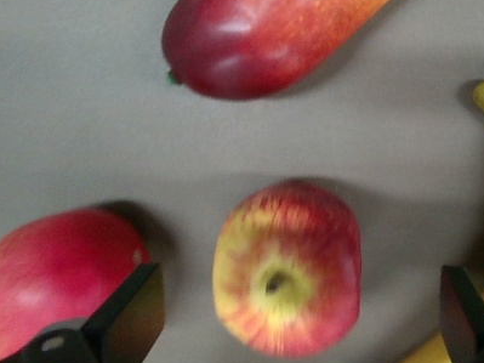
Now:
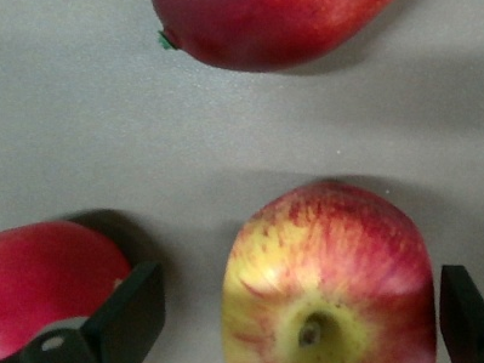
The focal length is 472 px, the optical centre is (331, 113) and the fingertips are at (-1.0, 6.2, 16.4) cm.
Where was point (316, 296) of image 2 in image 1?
[277, 260]
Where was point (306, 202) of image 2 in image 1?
[272, 198]
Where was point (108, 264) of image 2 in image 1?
[128, 239]
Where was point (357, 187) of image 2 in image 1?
[313, 185]
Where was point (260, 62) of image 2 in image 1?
[239, 95]
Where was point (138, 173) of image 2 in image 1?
[149, 172]
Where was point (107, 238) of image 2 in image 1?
[126, 221]
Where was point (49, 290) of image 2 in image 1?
[87, 257]
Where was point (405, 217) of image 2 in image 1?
[345, 207]
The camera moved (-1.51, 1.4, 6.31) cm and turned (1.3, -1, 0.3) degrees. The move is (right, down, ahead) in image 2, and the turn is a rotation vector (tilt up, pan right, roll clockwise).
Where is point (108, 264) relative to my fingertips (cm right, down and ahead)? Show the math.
Same point in image 1: (128, 239)
Lens distortion: small
With the camera's turn undone = (128, 239) rotated by (-1.3, 1, -0.3) degrees = (137, 251)
Parallax in x = 137 − 108 = 29 px
Pixels from centre = 137 − 331 = -194 px
Depth = (focal length × move right − pixels from centre × move ahead) ÷ parallax = (472 × (-1.51) − (-194) × 6.31) ÷ 29 = (-712.72 − (-1224.14)) ÷ 29 = 511.42 ÷ 29 = 17.6 cm
Right of the camera = (x − centre x) × depth ÷ focal length = (108 − 331) × 17.6 ÷ 472 = -8.3 cm
Down from the camera = (y − centre y) × depth ÷ focal length = (264 − 113) × 17.6 ÷ 472 = 5.6 cm
From the fingertips = (right, down, depth) − fingertips = (-8.3, 5.6, 17.6) − (-1.0, 6.2, 16.4) = (-7.3, -0.6, 1.2) cm
Between the fingers? no
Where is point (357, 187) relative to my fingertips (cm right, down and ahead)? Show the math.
Same point in image 1: (313, 185)
Lens distortion: small
With the camera's turn undone = (313, 185) rotated by (-1.3, 1, -0.3) degrees = (322, 196)
Parallax in x = 322 − 357 = -35 px
Pixels from centre = 322 − 331 = -9 px
Depth = (focal length × move right − pixels from centre × move ahead) ÷ parallax = (472 × (-1.51) − (-9) × 6.31) ÷ (-35) = (-712.72 − (-56.79)) ÷ (-35) = -655.93 ÷ (-35) = 18.7 cm
Right of the camera = (x − centre x) × depth ÷ focal length = (357 − 331) × 18.7 ÷ 472 = 1.0 cm
Down from the camera = (y − centre y) × depth ÷ focal length = (187 − 113) × 18.7 ÷ 472 = 2.9 cm
From the fingertips = (right, down, depth) − fingertips = (1.0, 2.9, 18.7) − (-1.0, 6.2, 16.4) = (2.0, -3.3, 2.3) cm
Between the fingers? no
